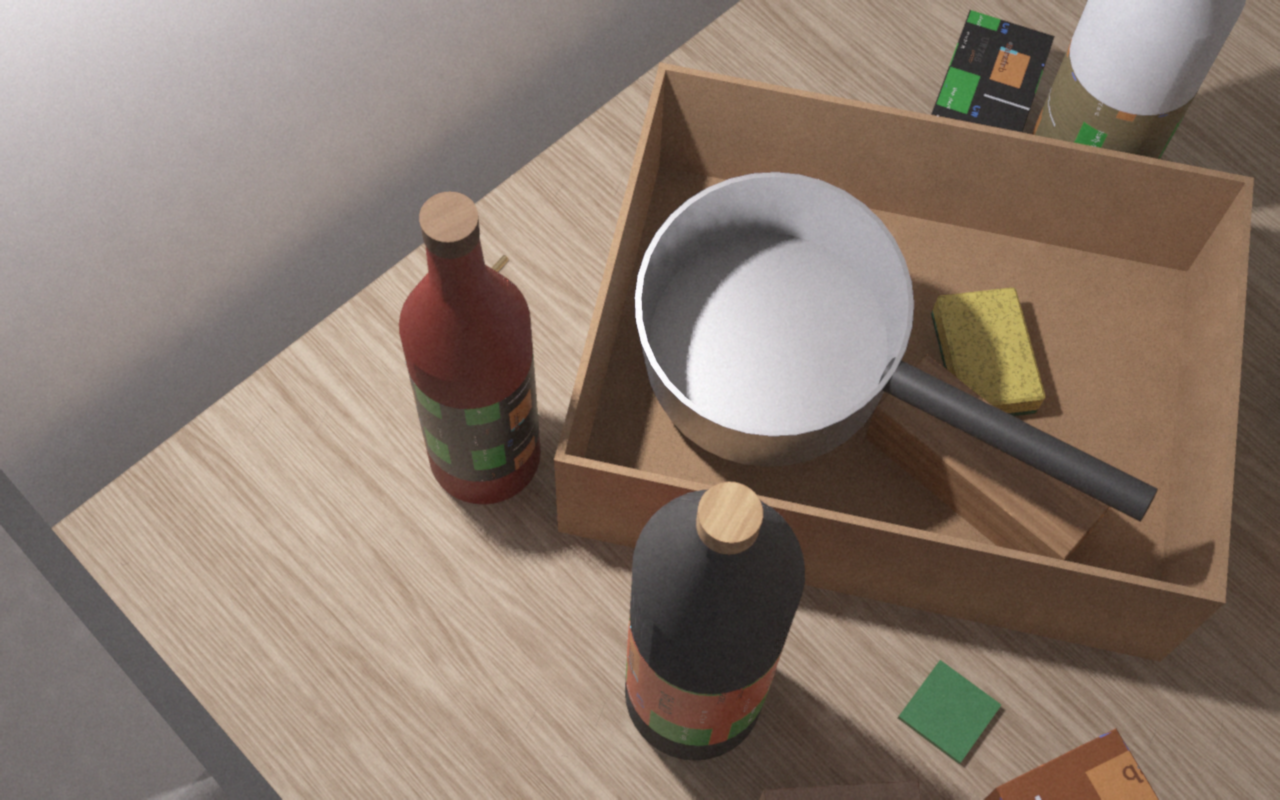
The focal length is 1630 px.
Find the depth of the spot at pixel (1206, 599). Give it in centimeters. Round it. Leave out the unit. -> 95
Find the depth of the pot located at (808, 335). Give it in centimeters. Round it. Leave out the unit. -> 109
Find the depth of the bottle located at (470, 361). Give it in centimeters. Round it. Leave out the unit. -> 91
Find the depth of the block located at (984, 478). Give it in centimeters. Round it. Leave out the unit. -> 105
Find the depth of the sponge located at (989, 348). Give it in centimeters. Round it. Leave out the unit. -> 112
